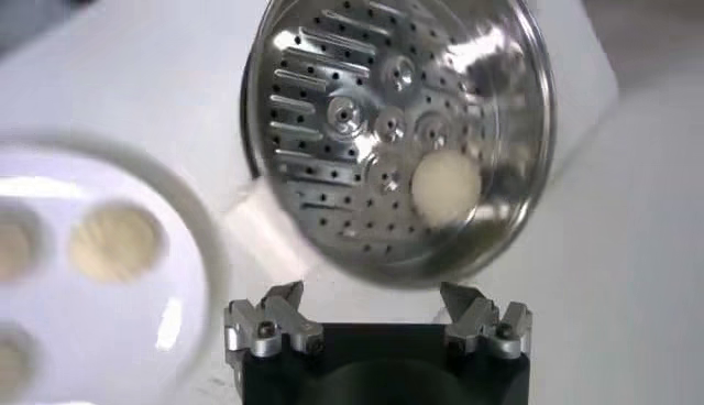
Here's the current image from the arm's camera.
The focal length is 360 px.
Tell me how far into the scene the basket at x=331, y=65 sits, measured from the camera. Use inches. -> About 13.7 inches
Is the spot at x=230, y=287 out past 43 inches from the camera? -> Nope
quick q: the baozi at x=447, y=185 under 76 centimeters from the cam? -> Yep
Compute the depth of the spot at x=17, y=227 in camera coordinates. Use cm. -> About 36.6 centimeters
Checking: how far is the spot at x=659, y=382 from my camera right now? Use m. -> About 0.701 meters
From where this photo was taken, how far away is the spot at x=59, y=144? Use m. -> About 0.382 meters
